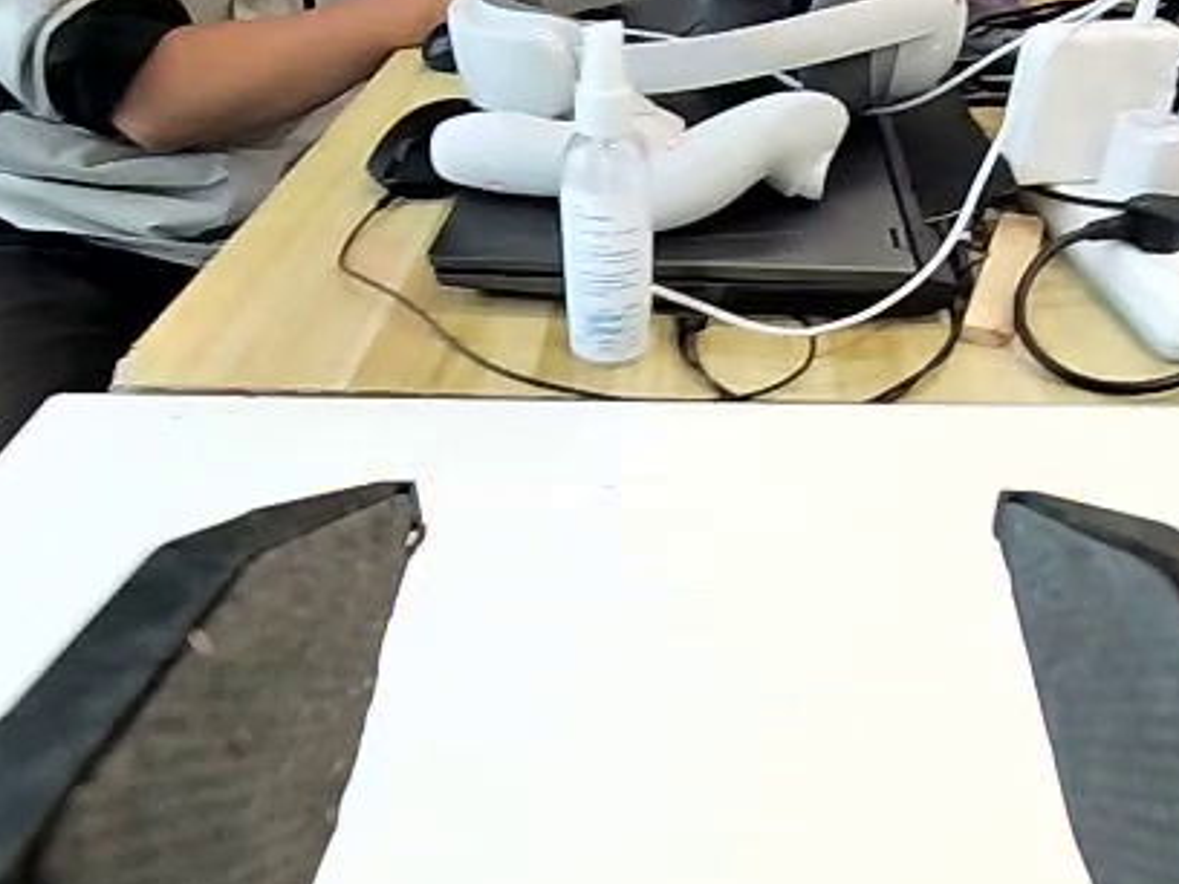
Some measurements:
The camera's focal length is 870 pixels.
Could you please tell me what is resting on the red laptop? The laptop is black; white devices rest on it.
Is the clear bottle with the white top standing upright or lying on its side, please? Standing upright
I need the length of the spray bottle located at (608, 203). 5.4in
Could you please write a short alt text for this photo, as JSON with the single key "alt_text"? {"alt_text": "Two dark gripper fingers over a white surface, with a cluttered wooden desk and a seated person's arm beyond."}
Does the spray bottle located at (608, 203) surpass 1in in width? yes
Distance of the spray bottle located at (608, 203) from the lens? 14.2in
